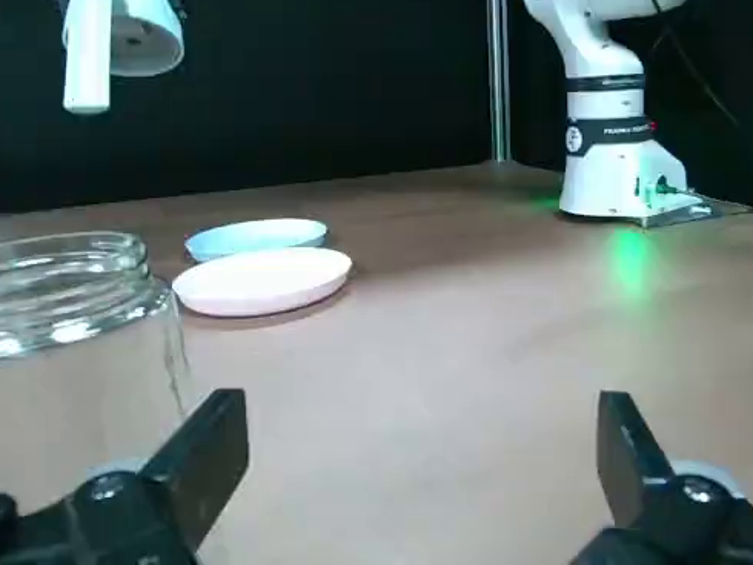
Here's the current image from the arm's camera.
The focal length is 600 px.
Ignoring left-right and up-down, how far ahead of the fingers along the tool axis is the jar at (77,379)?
Something like 8 millimeters.
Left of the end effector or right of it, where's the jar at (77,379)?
Left.
